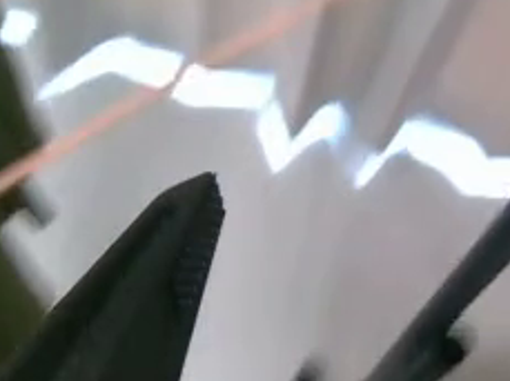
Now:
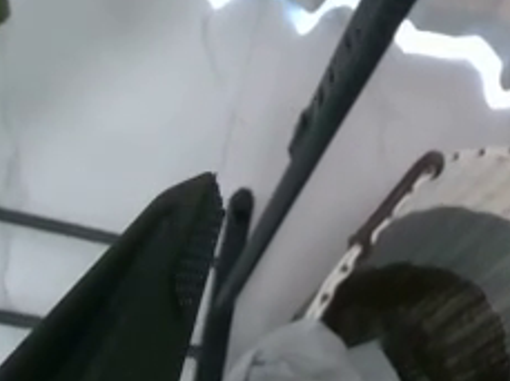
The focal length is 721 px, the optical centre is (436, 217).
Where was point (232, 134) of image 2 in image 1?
[299, 298]
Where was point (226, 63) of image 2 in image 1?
[292, 220]
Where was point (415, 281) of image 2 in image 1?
out of view
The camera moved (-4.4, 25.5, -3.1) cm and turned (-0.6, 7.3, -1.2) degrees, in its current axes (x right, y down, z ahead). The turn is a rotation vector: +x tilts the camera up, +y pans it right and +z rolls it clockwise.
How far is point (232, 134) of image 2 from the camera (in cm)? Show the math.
In image 1: (299, 298)
Lens distortion: small
With the camera's turn undone = (299, 298) rotated by (0.6, -7.3, 1.2) degrees = (199, 289)
Parallax in y = 289 − 134 = 155 px
Pixels from centre = 289 − 217 = 72 px
Depth = (focal length × move down − pixels from centre × move ahead) / parallax = (721 × 25.5 − 72 × (-3.1)) / 155 = (18385.5 − (-223.2)) / 155 = 18608.7 / 155 = 120.1 cm
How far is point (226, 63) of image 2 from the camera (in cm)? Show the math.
In image 1: (292, 220)
Lens distortion: small
With the camera's turn undone = (292, 220) rotated by (0.6, -7.3, 1.2) degrees = (193, 208)
Parallax in y = 208 − 63 = 145 px
Pixels from centre = 208 − 217 = -9 px
Depth = (focal length × move down − pixels from centre × move ahead) / parallax = (721 × 25.5 − (-9) × (-3.1)) / 145 = (18385.5 − 27.9) / 145 = 18357.6 / 145 = 126.6 cm
